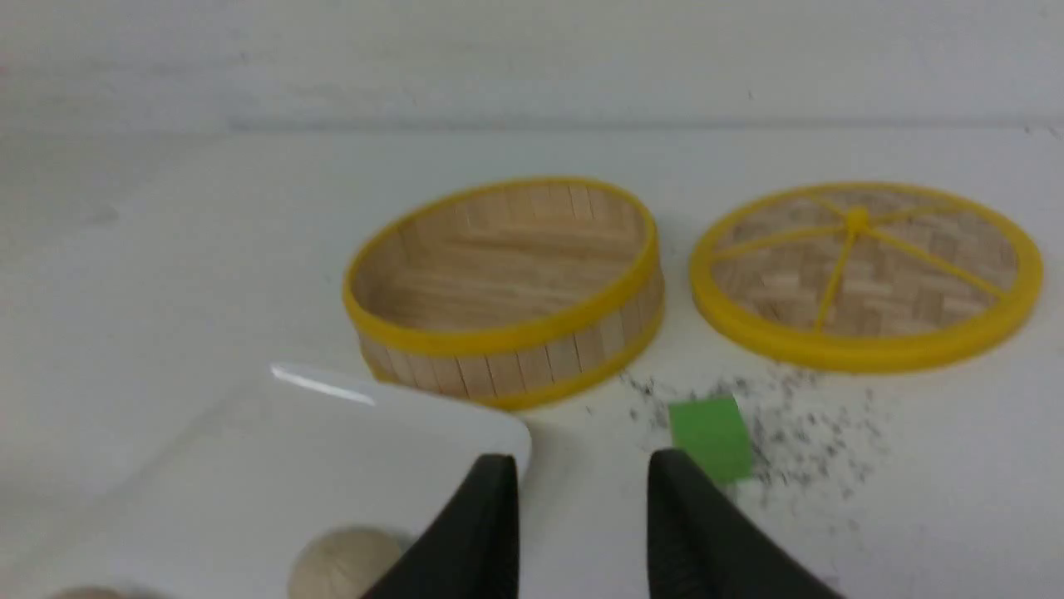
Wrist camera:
Suppose the off-white steamed bun was accidentally set down in the green cube near (710, 438)'s spot. To return it, should it go left or right in this view? left
If the photo is trimmed a little at a time from the top, which of the green cube near (710, 438) or the flat woven lid gets cut off first? the flat woven lid
Which way, left or right, is the wrong direction to pan the camera to centre the off-white steamed bun? right
If this photo were flipped upside down, would the green cube near (710, 438) appear below the flat woven lid? no
